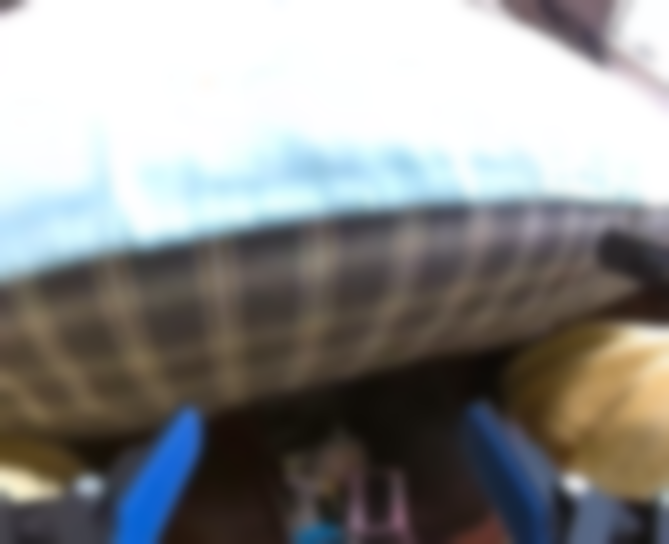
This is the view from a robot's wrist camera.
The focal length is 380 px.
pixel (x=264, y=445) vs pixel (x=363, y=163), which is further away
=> Pixel (x=264, y=445) is farther.
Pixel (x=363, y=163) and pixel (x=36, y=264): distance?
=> Roughly 0.129 m.
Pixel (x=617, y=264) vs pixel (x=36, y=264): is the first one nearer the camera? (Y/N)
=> N
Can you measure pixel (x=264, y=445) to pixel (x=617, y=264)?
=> Roughly 0.467 m.
